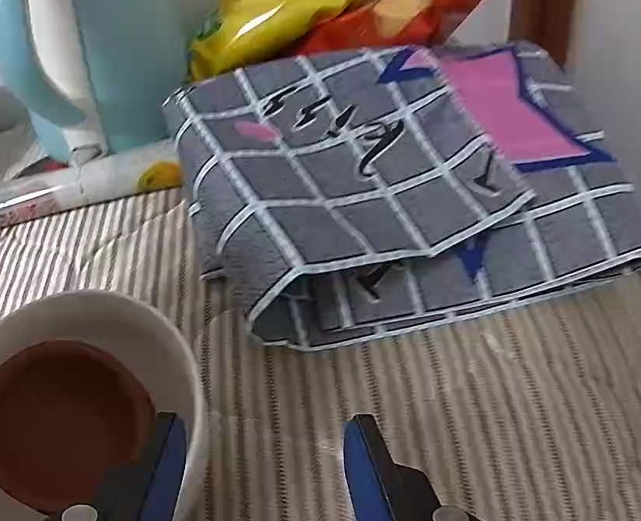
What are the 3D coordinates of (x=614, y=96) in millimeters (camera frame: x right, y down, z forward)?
(292, -165, 388)

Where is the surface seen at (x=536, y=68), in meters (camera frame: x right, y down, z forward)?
(0.152, -0.134, 0.291)

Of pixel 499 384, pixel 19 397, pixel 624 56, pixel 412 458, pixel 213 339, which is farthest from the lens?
pixel 624 56

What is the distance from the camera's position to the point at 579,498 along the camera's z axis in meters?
0.17

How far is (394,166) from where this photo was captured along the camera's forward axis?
0.871 feet

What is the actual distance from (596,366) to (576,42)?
37.5 cm

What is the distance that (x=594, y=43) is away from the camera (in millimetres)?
393

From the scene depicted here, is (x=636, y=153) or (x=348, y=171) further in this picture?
(x=636, y=153)

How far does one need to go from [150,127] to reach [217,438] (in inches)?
9.61

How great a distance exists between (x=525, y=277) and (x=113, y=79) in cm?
29.8

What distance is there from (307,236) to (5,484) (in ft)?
0.54

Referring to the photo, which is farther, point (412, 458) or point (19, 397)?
point (412, 458)

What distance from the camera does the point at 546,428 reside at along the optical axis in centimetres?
19.8

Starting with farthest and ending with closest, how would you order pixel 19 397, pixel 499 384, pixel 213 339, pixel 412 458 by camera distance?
pixel 213 339
pixel 499 384
pixel 412 458
pixel 19 397

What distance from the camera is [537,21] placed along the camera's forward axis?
0.44 metres

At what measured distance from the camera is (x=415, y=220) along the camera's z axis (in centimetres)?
24.8

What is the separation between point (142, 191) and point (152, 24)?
0.13 m

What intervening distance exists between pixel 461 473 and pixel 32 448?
18.2cm

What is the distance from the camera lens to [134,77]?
0.31m

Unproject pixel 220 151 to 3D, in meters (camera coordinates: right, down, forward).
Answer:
(-0.050, -0.057, 0.239)

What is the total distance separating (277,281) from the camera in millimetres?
192

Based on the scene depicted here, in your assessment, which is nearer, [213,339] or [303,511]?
[303,511]

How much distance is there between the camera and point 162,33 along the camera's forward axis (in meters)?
0.32
